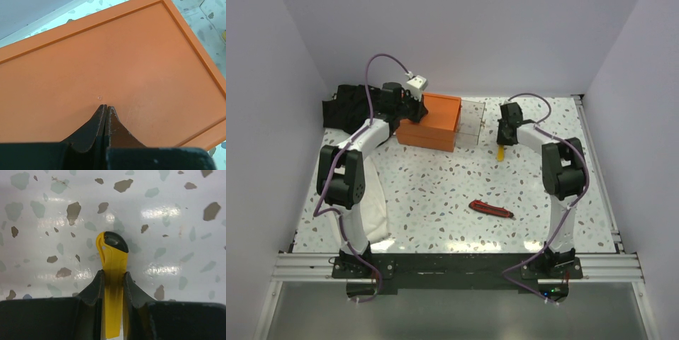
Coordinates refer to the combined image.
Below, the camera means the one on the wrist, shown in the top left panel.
Q: Is the point at 41,4 at a shallower depth than the orange box at 105,52?
A: Nope.
Q: Is the point at 182,45 at a shallower depth than the point at 58,16?
A: Yep.
Q: Camera distance of the point at 145,35, in mm?
A: 174 mm.
Q: Checking: how far is the point at 128,115 from the orange box at 105,52, in mm?
A: 62 mm.
Q: If you measured straight from the point at 133,103 to the point at 58,16 with a ruler, what would you get, in mm?
A: 274 mm.
Q: depth from camera for the point at 145,76
Use mm.
A: 163 mm.
Q: How far from the camera would you say the point at 133,103 is, in mm?
A: 155 mm.
Q: Please verify whether the lens is less than 300 mm from the point at 128,115.
A: Yep.
